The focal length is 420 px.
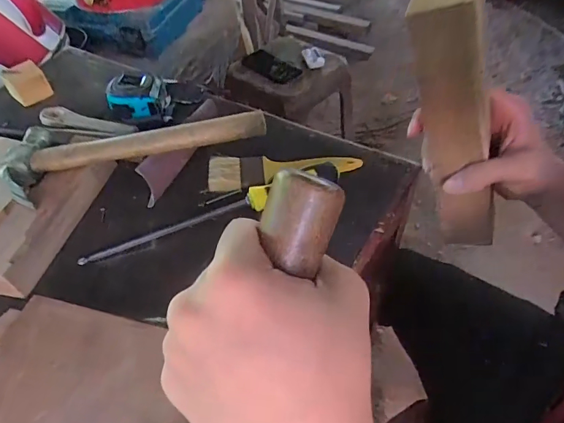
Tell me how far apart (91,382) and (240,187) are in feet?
0.815

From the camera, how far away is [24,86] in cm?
58.4

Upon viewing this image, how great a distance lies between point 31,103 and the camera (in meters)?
0.589

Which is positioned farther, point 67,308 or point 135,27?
point 135,27

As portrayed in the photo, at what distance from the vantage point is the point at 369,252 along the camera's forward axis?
43.1cm

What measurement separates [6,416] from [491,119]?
46.0cm

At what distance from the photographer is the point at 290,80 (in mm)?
1100

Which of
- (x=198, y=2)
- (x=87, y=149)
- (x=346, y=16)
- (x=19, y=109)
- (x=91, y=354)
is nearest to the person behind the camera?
(x=91, y=354)

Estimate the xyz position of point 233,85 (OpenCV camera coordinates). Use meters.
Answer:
(-0.124, -0.319, 1.068)

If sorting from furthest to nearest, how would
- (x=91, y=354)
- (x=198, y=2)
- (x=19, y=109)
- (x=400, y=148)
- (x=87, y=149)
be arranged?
(x=400, y=148)
(x=198, y=2)
(x=19, y=109)
(x=87, y=149)
(x=91, y=354)

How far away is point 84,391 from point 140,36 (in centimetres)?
78.4

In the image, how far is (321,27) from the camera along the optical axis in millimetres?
2047

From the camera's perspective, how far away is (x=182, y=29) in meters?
1.034

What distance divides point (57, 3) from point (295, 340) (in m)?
1.012

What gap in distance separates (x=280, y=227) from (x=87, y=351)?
242 mm

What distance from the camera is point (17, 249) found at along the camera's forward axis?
0.380m

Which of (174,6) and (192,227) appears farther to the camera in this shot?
(174,6)

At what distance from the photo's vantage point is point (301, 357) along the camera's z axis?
15.4 cm

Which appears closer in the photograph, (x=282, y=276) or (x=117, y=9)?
(x=282, y=276)

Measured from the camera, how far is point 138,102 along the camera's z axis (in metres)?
0.534

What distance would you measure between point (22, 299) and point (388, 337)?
0.901 metres

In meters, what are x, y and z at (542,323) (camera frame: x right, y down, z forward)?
(0.344, 0.149, 0.563)

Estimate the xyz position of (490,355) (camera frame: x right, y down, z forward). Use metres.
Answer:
(0.286, 0.199, 0.586)
